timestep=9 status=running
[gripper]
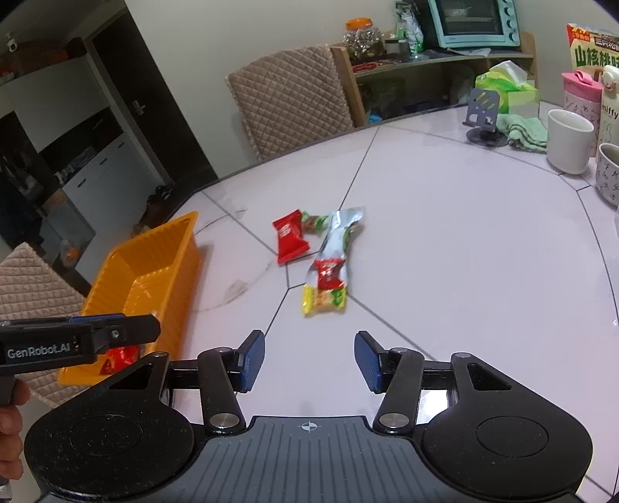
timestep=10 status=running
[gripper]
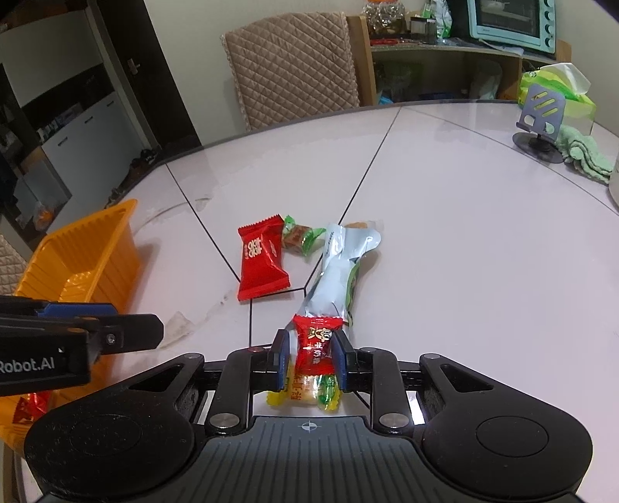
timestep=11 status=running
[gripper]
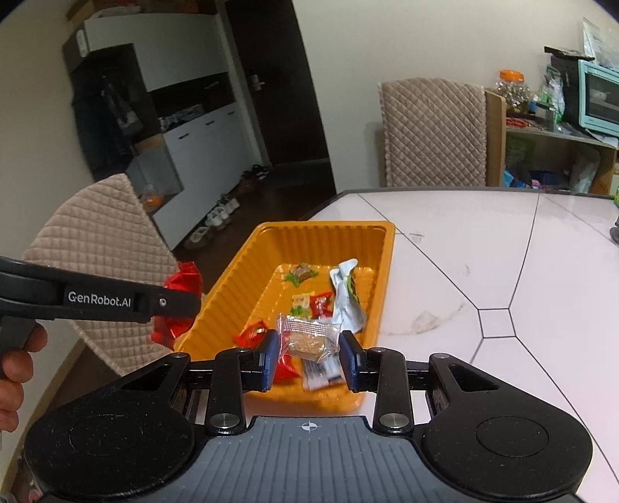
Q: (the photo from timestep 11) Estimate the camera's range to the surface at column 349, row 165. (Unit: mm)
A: 1452 mm
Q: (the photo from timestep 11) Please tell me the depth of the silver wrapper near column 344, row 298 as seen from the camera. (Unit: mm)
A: 361 mm
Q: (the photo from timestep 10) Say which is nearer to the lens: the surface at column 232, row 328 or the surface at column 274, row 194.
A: the surface at column 232, row 328
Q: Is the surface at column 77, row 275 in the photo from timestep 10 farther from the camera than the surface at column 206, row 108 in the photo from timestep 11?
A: nope
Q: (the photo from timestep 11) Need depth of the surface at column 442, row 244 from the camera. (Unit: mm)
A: 438 mm
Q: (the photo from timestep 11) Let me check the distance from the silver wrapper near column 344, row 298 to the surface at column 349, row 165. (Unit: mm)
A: 1245 mm
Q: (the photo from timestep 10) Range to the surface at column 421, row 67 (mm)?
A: 993 mm
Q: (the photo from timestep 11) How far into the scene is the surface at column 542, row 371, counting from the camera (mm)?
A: 231 mm
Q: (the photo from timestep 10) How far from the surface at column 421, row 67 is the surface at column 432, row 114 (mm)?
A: 921 mm
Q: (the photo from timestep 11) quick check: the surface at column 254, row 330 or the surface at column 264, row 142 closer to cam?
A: the surface at column 254, row 330
